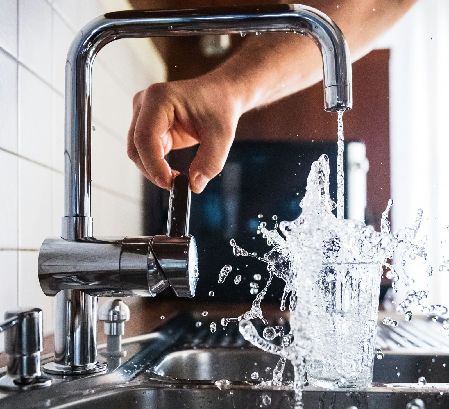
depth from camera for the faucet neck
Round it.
approx. 62 centimeters
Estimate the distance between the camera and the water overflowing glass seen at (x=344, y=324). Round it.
approx. 61 centimeters
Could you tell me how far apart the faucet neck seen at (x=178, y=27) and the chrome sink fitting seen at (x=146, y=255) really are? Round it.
approx. 19 centimeters
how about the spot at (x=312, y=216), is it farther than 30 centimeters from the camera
yes
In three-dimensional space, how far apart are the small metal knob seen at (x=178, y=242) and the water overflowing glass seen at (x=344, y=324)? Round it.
approx. 15 centimeters
